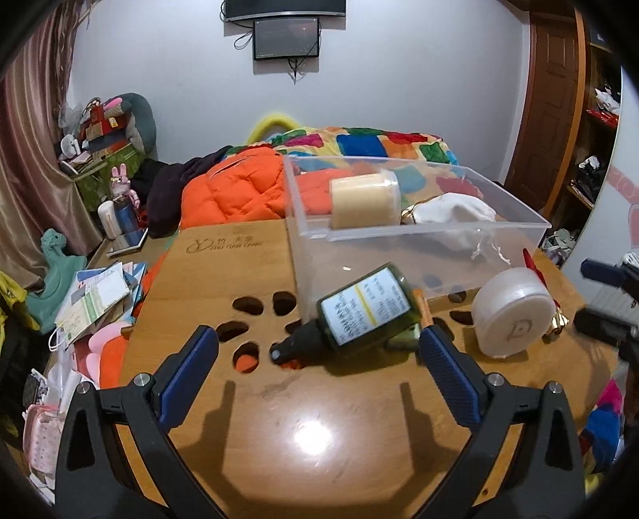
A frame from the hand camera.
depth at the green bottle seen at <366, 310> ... 12.5 cm
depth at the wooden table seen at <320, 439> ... 10.8 cm
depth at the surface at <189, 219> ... 34.6 cm
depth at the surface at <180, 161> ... 149.0 cm
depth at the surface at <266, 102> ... 135.1 cm
